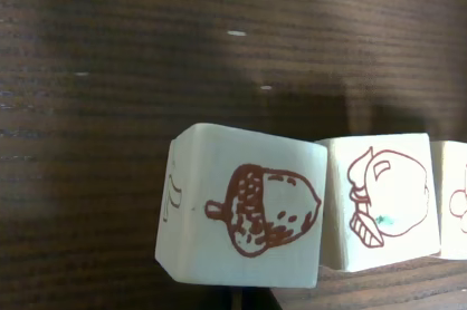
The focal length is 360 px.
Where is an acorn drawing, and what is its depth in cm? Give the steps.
Location: (267, 211)
Opposite edges: (230, 237), (300, 175)
Size in pixels = sqrt((300 - 230)^2 + (237 - 175)^2) = 94 px
Real size: about 1.9 cm
Depth = focal length * real size / size in pixels = 360 * 1.9 / 94 = 7.3 cm
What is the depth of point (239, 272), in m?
0.073
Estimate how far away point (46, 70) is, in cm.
8.7
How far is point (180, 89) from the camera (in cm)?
9.9
